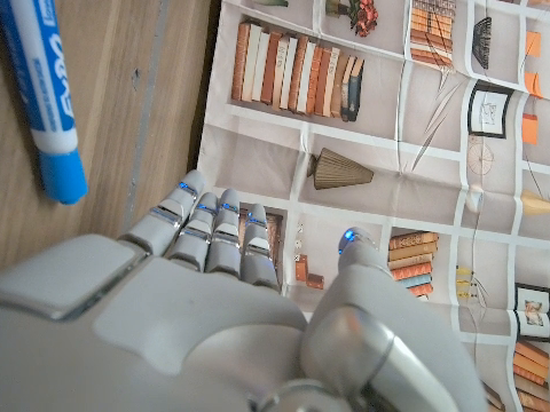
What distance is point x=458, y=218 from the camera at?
about 21.5 inches

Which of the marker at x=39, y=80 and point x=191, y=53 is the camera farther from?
point x=191, y=53

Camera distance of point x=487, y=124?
about 22.5 inches

